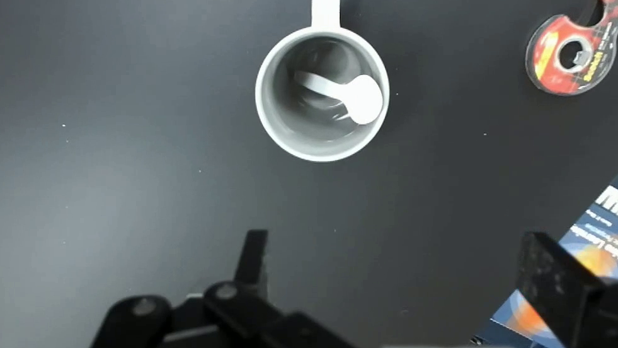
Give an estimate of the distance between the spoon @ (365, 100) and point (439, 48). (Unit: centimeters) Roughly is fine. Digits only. 14
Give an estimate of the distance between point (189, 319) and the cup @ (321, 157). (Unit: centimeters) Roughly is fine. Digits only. 20
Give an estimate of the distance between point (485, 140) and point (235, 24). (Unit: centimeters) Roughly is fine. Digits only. 25
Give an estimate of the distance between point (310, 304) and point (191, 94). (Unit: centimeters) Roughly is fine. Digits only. 25
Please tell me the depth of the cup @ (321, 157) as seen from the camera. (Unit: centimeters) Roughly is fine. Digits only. 31
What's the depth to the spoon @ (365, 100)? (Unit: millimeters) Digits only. 302
